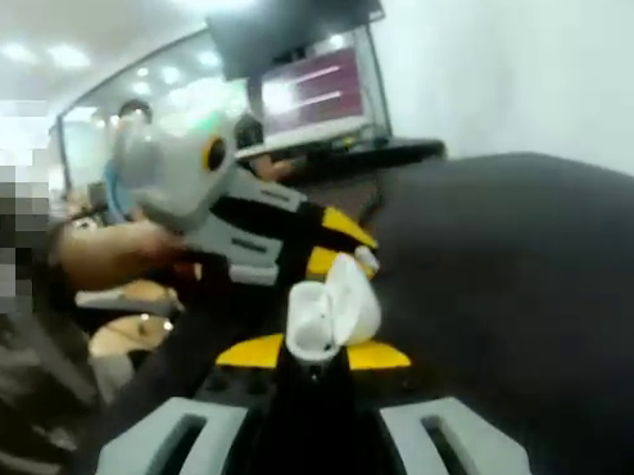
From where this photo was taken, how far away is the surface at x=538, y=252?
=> About 16.2cm.
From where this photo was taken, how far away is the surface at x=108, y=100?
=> About 249.5cm.
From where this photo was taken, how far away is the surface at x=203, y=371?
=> About 13.0cm.
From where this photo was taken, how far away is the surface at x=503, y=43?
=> About 50.0cm.
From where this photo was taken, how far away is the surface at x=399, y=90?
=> About 170.0cm.
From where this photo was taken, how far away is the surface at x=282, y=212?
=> About 20.7cm.
